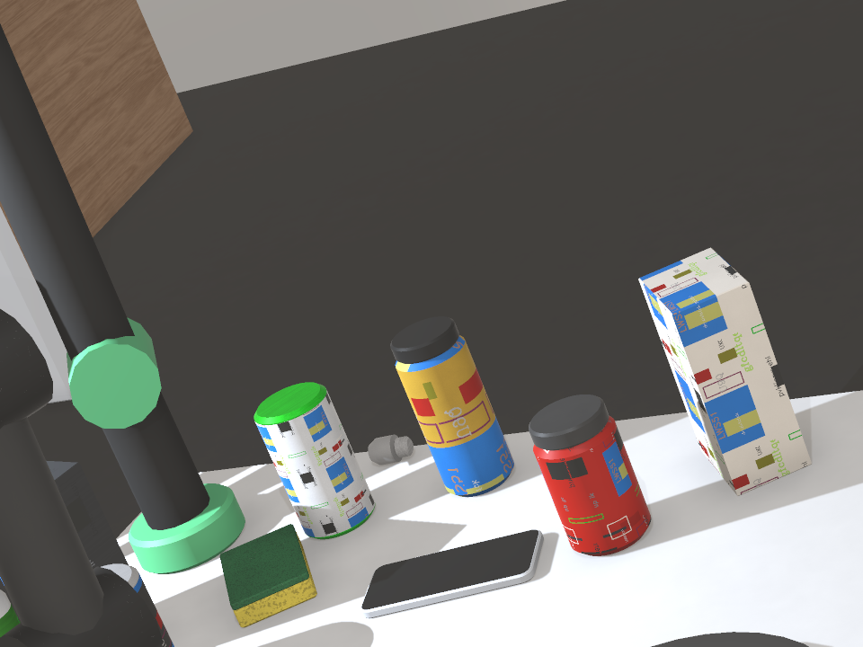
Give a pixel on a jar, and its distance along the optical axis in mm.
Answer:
(589, 475), 1653 mm

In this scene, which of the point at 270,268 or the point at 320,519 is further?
the point at 270,268

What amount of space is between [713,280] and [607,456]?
15.4 centimetres

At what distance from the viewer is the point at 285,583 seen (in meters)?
1.790

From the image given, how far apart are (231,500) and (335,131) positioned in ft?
14.142

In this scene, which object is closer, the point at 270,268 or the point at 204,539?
the point at 204,539

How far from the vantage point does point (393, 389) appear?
4.354 metres

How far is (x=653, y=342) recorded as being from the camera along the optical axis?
161.34 inches

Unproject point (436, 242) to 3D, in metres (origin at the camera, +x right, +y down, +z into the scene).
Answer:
(0.011, -0.185, 5.051)

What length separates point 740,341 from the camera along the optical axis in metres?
1.653

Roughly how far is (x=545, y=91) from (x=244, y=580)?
4104 millimetres

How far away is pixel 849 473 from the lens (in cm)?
166.3

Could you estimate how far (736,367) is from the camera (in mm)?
1660

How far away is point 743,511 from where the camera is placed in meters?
1.668

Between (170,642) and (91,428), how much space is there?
310.5 cm

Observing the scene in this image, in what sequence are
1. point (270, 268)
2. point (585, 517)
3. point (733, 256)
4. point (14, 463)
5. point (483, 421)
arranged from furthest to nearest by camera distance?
point (270, 268), point (733, 256), point (483, 421), point (585, 517), point (14, 463)

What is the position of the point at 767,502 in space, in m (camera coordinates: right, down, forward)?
(0.253, 0.135, 1.668)

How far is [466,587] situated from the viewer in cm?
170.4
